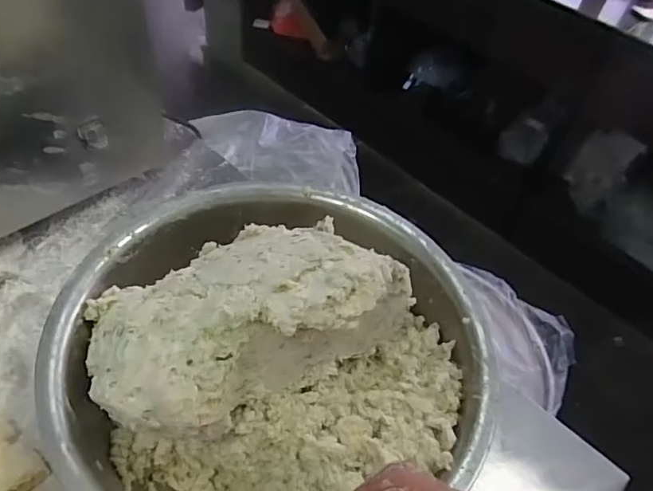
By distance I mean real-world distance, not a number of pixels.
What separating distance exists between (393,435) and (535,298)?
1.409 meters

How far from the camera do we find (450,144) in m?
2.084

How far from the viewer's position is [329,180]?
133.9 cm

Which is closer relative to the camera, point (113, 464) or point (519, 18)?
point (113, 464)

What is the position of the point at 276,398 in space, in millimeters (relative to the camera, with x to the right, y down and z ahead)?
(-44, 132, 434)

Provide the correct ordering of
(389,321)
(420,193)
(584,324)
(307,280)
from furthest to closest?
(420,193), (584,324), (389,321), (307,280)

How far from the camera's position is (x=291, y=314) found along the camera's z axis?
1.260 ft

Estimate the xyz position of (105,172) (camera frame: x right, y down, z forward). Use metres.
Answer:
(-0.312, -0.101, 0.718)

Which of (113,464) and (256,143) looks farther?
(256,143)

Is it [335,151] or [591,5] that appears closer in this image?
[335,151]

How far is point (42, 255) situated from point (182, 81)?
1.708 metres

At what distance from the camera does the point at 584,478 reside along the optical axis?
1.684 ft

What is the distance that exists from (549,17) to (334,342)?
157.5cm

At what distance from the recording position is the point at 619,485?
0.517 meters

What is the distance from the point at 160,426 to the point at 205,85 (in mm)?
2008

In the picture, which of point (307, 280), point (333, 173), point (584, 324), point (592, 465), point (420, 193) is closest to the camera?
point (307, 280)

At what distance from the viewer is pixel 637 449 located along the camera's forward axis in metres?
1.431

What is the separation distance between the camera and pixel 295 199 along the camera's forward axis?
580mm

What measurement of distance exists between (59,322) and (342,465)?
0.276 metres

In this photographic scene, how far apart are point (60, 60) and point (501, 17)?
1546 millimetres

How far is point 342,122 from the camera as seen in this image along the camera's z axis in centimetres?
247.9

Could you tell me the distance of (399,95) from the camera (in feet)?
7.358

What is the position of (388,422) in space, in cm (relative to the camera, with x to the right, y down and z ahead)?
(5.1, 14.8, 42.5)
